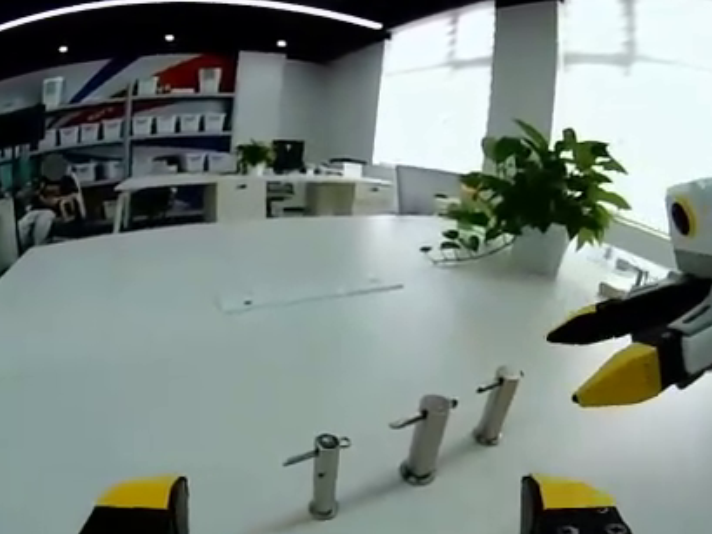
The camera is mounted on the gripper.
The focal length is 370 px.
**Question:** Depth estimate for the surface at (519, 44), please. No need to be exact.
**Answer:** Looks like 242 centimeters.

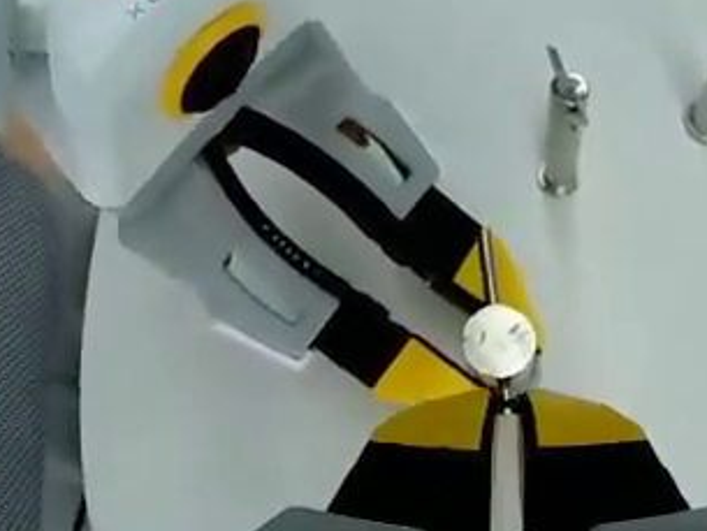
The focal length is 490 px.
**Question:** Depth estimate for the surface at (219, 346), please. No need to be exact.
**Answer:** Looks like 22 centimeters.

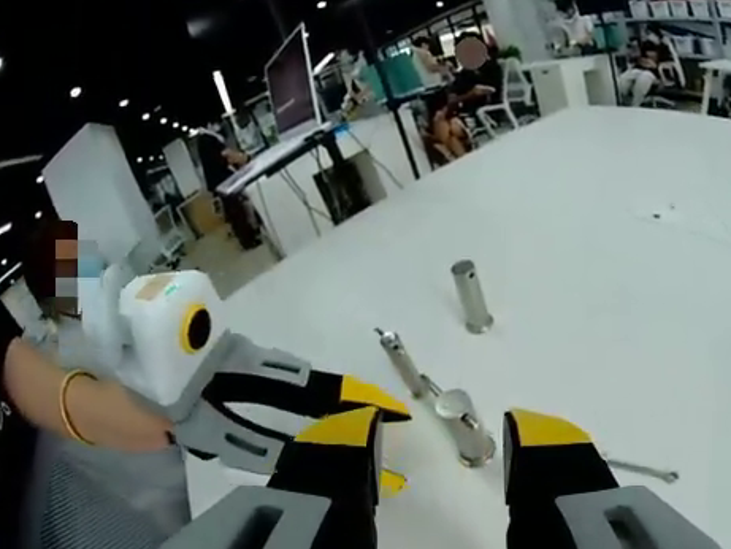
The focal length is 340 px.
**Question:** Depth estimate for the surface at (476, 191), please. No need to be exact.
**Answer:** Looks like 52 centimeters.

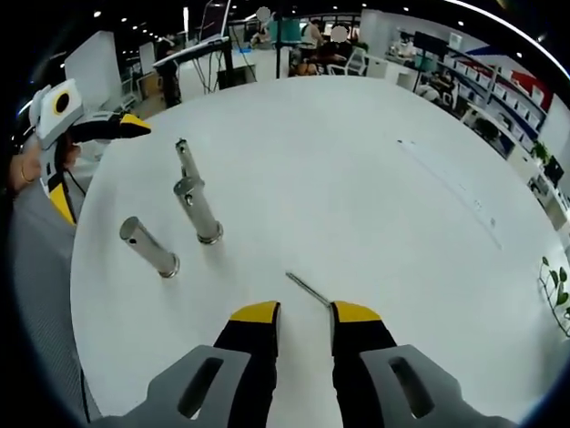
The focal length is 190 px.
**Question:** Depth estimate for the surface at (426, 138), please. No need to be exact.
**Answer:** Looks like 31 centimeters.

